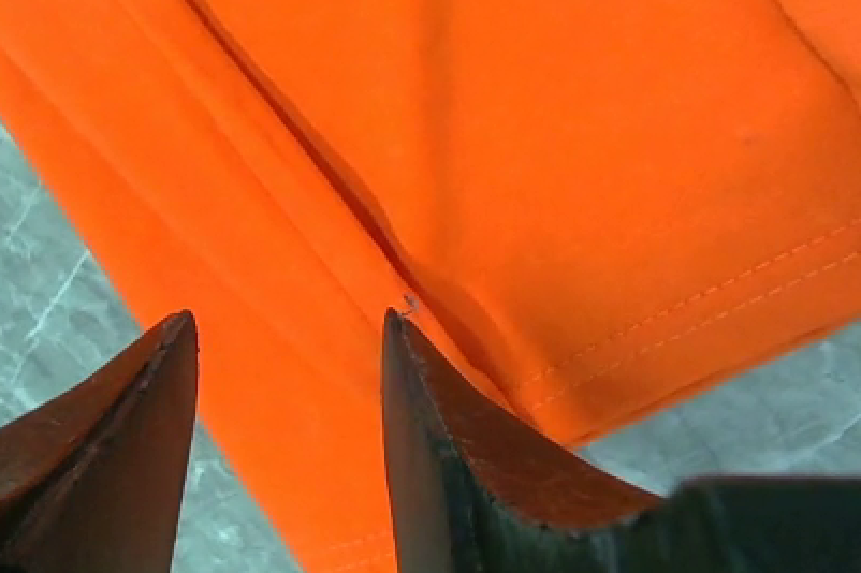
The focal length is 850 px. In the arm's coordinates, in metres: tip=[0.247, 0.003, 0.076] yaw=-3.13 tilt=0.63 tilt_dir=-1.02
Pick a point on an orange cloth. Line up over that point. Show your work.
Orange cloth: pixel (567, 33)
Spot straight below the gripper: (385, 226)
Error right in the image ≈ 0.039 m
Error up in the image ≈ 0.048 m
Image right, in the arm's axes = (cos(yaw), sin(yaw)) = (cos(-3.13), sin(-3.13)) = (-1.000, -0.012)
Image up, in the arm's axes = (-sin(yaw), cos(yaw)) = (0.012, -1.000)
Move = error right × image right + error up × image up = 0.039 × (-1.000, -0.012) + 0.048 × (0.012, -1.000) = (-0.038, -0.048) m
Target = tip + move = (0.247, 0.003) + (-0.038, -0.048) = (0.209, -0.045) m
Distance to move = √((-0.038)² + (-0.048)²) = 0.061 m
Lined up already (within 0.02 m)? 0.061 ≥ 0.02, so no
